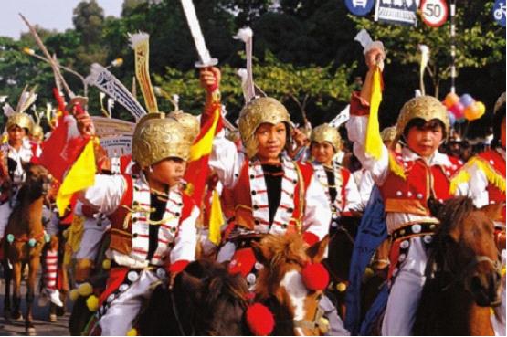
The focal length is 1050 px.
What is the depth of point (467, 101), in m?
22.672
